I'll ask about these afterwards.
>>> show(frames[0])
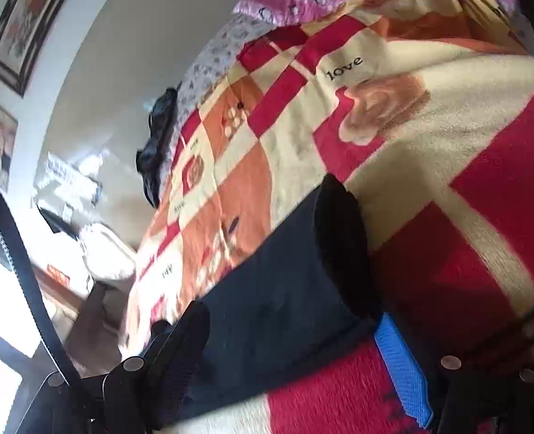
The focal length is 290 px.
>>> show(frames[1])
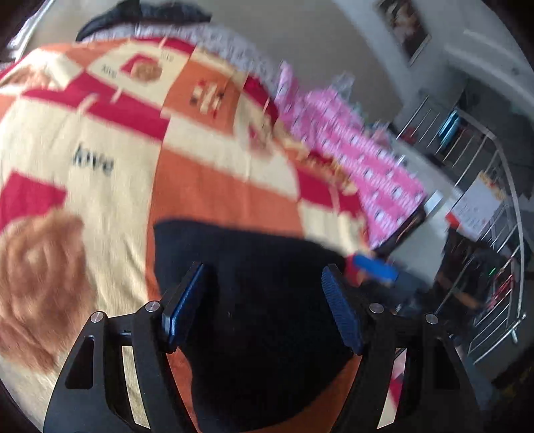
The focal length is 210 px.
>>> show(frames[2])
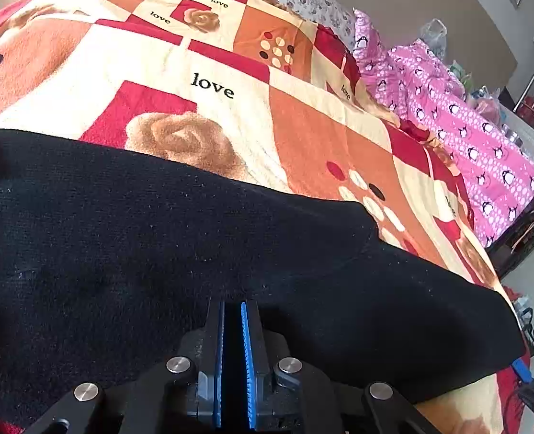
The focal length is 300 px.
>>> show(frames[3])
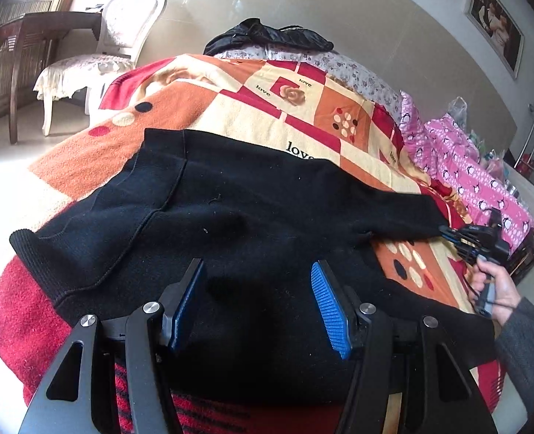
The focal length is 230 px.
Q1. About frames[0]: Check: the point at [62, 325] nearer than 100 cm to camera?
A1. no

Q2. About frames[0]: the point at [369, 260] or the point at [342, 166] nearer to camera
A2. the point at [369, 260]

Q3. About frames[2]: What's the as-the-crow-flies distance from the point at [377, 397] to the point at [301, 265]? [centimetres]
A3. 9.4 cm

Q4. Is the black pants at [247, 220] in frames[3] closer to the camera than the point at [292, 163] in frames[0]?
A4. yes

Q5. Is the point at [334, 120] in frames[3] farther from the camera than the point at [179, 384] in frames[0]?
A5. yes

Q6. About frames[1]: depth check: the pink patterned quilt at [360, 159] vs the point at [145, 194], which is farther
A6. the pink patterned quilt at [360, 159]

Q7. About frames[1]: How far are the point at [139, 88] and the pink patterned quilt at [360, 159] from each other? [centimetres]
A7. 104.3 cm

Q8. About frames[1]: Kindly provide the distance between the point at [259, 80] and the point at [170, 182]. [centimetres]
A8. 84.3 cm

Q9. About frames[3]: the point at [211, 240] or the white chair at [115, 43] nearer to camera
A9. the point at [211, 240]

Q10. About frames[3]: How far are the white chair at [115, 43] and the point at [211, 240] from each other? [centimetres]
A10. 160.4 cm

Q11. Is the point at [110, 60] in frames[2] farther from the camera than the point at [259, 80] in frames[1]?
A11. no

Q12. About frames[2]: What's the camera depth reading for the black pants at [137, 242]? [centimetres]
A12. 11.6 cm

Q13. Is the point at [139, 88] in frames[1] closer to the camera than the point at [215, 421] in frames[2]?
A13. no

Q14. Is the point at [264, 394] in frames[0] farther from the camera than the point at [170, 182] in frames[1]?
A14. no

